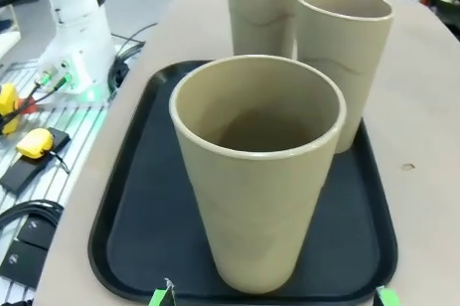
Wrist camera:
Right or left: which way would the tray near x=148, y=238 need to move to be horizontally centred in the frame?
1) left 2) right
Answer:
2)
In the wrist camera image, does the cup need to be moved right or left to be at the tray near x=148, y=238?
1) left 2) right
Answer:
1)
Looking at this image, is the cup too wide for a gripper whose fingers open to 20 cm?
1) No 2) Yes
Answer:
1)
